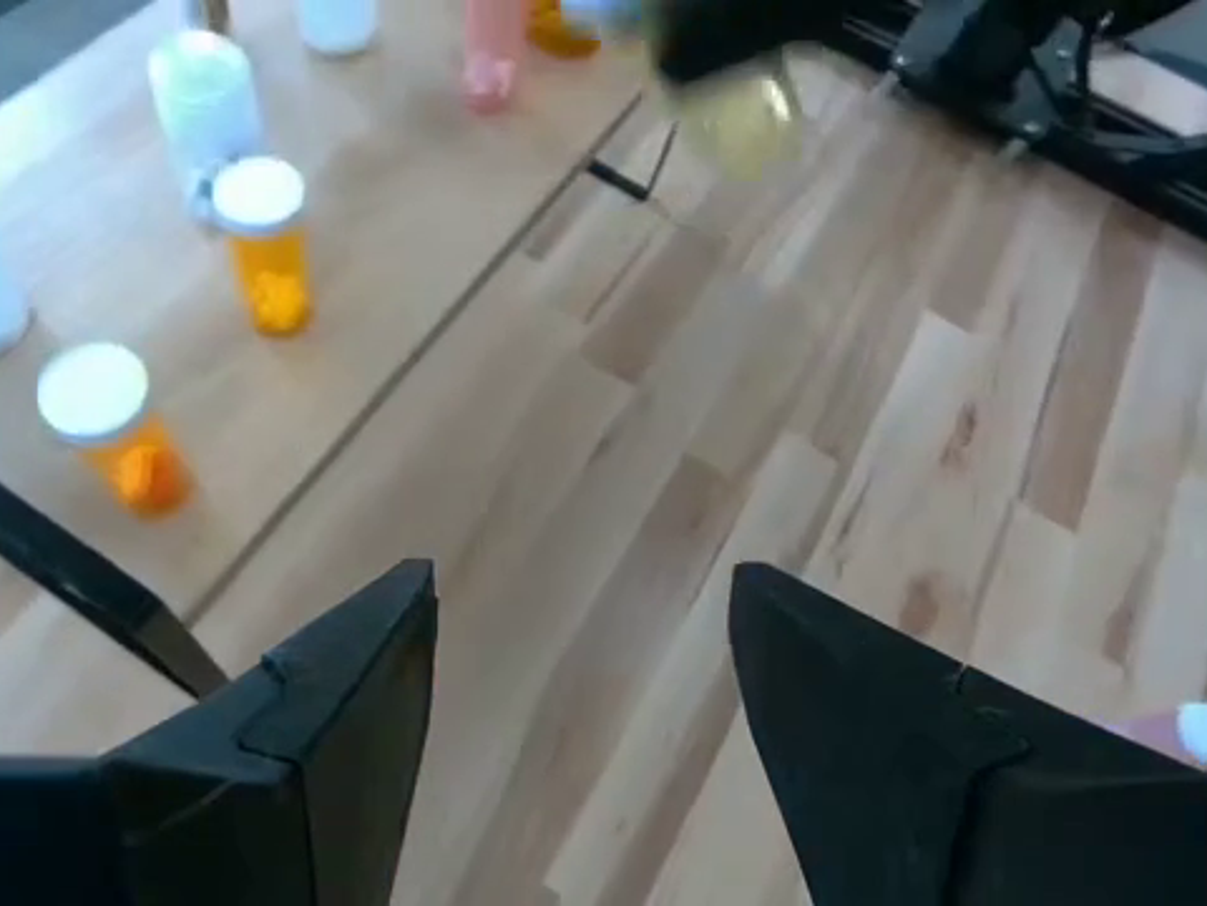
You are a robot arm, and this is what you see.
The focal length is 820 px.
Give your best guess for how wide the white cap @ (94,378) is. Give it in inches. 1.1 inches.
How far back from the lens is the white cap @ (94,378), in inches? 8.3 inches.
